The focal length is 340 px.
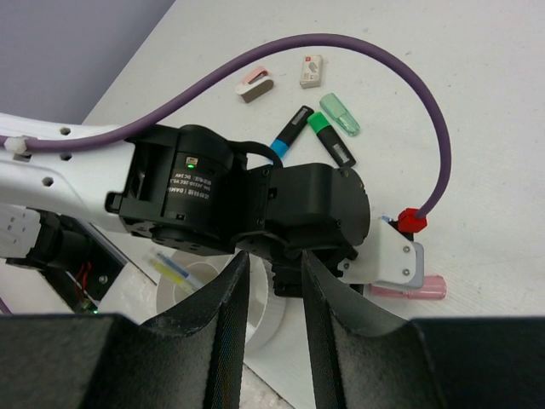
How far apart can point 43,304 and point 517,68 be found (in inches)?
33.04

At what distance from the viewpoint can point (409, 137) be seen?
1.552 feet

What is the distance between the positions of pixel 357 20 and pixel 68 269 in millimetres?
648

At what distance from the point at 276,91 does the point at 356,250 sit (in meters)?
0.368

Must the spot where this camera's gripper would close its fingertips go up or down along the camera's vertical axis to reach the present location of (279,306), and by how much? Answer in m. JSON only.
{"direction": "down", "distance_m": 0.100}

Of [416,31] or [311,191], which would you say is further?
[416,31]

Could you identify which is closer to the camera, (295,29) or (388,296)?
(388,296)

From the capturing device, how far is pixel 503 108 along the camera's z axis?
443 mm

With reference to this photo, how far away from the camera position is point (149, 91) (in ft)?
2.250

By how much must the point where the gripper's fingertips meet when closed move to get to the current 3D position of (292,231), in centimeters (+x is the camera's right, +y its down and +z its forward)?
(1.1, -0.3, 9.0)

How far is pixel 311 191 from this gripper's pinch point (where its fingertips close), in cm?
7.7

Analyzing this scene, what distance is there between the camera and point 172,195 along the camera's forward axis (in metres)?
0.214

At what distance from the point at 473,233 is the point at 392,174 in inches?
4.95

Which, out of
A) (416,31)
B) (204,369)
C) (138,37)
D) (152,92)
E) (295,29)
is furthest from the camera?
(138,37)

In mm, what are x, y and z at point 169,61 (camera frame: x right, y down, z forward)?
(-231, -310, 697)

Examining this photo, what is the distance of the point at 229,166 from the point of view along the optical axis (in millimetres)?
241

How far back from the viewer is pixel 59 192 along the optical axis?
0.197m

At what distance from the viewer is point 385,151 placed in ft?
1.569

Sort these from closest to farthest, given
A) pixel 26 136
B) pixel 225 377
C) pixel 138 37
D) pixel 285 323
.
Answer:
1. pixel 225 377
2. pixel 26 136
3. pixel 285 323
4. pixel 138 37

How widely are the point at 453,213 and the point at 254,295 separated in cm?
27.3

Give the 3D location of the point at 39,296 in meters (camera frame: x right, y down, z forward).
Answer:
(-0.430, 0.155, 0.594)

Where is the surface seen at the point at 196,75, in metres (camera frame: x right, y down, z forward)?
(-0.163, -0.264, 0.656)

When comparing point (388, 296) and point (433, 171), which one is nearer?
point (388, 296)

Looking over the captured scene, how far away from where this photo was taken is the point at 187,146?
22.2 centimetres

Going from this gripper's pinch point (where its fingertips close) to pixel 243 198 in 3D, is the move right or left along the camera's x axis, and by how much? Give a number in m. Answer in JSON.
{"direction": "left", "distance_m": 0.025}

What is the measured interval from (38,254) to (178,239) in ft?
1.344

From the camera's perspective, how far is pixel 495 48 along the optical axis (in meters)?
0.475
